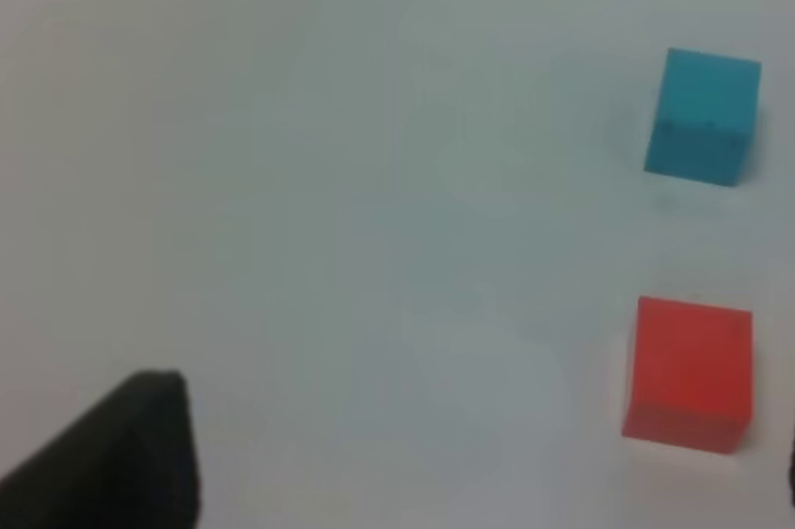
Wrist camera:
For a two-finger grasp, how wide is the cyan-blue cube near 703,115? (in centimetres)
3.9 centimetres.
Give me the depth of the red cube near 689,372. (in centimetres)
32.5 centimetres.
